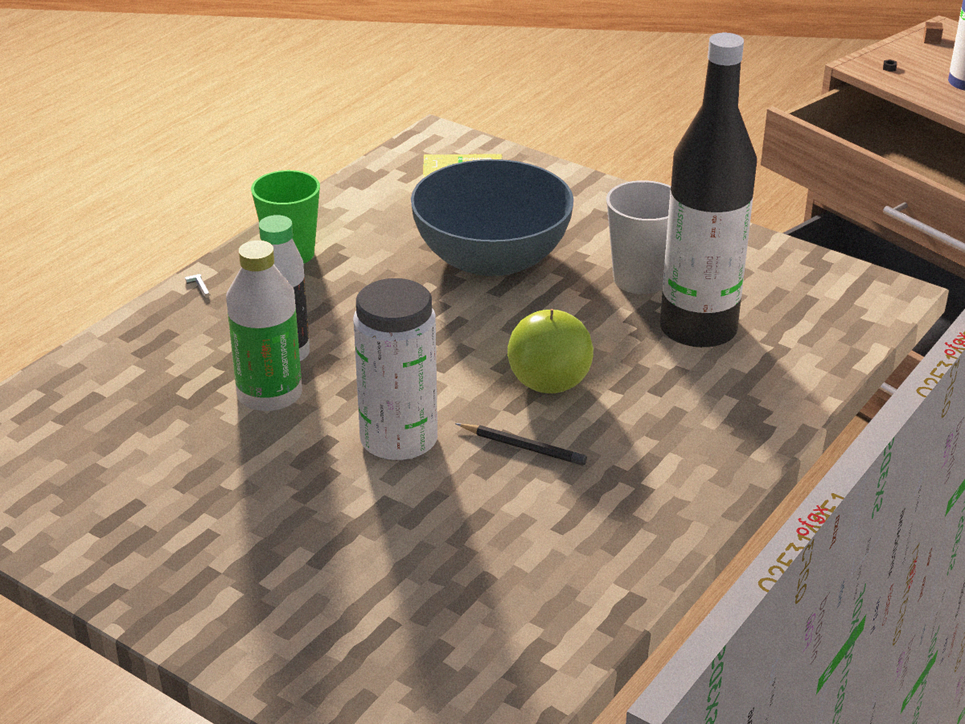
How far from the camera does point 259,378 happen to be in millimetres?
1448

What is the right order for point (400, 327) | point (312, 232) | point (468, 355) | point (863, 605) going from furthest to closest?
point (312, 232) > point (468, 355) > point (400, 327) > point (863, 605)

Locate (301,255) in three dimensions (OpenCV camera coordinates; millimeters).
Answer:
(-186, -110, 1661)

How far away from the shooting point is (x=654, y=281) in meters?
1.618

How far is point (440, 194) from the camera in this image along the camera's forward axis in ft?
5.571

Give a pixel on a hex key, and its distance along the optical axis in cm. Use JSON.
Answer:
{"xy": [199, 283], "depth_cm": 162.9}

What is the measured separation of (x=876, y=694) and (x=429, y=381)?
45.2cm

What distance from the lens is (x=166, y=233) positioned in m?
3.102

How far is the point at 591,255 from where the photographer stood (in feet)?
5.526

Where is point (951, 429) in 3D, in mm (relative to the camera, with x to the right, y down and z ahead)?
(355, 51, 1221)

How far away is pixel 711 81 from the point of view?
4.652 feet

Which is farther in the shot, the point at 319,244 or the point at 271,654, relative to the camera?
the point at 319,244

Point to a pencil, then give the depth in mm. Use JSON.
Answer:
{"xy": [526, 443], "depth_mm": 1419}

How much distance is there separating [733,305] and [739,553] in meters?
0.918

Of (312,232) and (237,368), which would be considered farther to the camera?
(312,232)

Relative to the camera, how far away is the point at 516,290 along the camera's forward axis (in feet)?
5.348

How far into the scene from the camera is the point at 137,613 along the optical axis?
1260 mm

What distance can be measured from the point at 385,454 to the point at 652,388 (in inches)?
10.48

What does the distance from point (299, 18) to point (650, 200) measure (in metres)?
2.446
